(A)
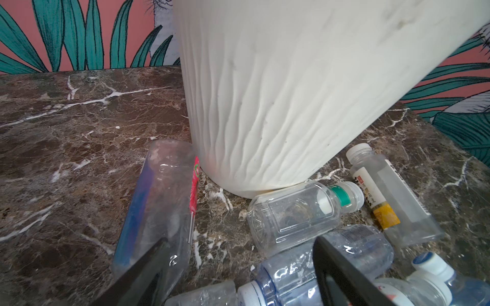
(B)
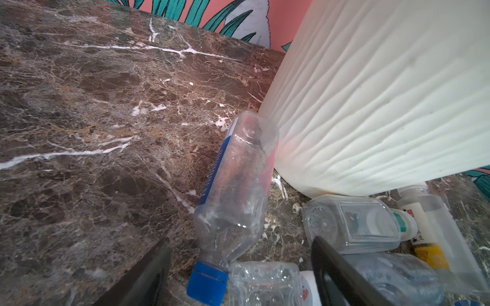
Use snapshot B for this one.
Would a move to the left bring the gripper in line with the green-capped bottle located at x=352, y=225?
No.

